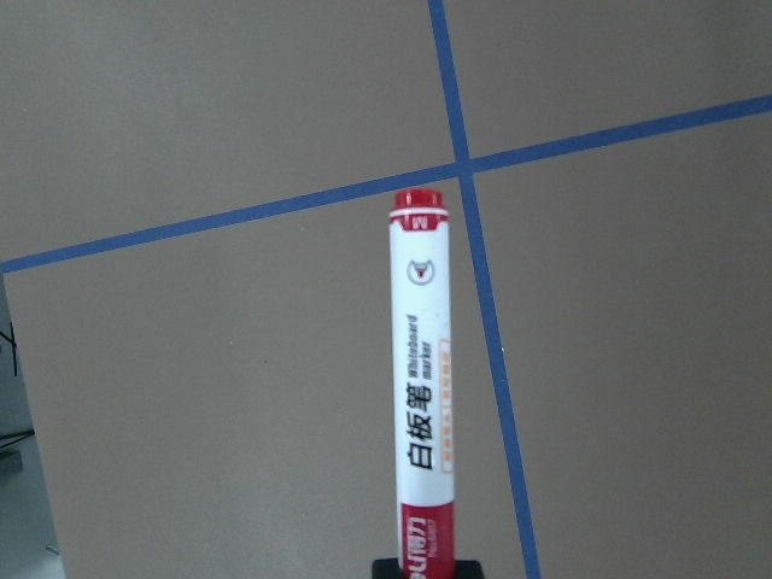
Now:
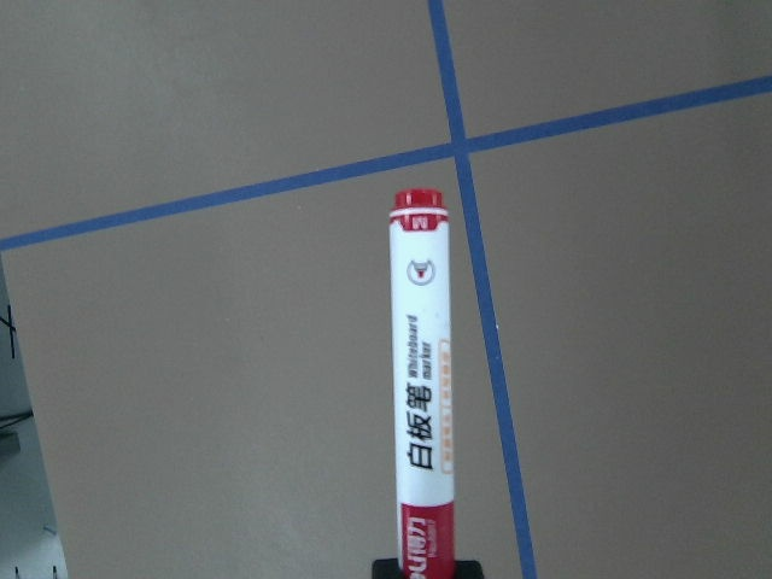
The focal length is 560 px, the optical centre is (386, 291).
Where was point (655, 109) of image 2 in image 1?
[659, 127]
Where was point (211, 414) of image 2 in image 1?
[215, 436]
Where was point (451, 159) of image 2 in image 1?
[455, 179]
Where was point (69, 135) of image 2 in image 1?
[72, 157]
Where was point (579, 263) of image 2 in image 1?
[585, 282]
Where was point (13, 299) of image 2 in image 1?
[15, 320]
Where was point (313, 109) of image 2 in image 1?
[315, 130]
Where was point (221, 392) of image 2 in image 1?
[224, 414]
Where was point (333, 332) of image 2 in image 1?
[337, 353]
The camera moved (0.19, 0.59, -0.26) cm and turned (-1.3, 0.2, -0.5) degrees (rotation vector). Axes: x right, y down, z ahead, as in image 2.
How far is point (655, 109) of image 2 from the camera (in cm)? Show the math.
In image 1: (659, 127)
Lens distortion: small
Without the rotation = (659, 127) rotated by (1.3, -0.2, 0.5) degrees = (660, 116)
Disparity in y = 116 - 109 = 7 px, too small to triangulate
Depth ≈ 35.9 cm
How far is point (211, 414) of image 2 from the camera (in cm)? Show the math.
In image 1: (215, 436)
Lens distortion: small
Without the rotation = (215, 436) rotated by (1.3, -0.2, 0.5) degrees = (213, 421)
Disparity in y = 421 - 414 = 7 px, too small to triangulate
Depth ≈ 44.6 cm
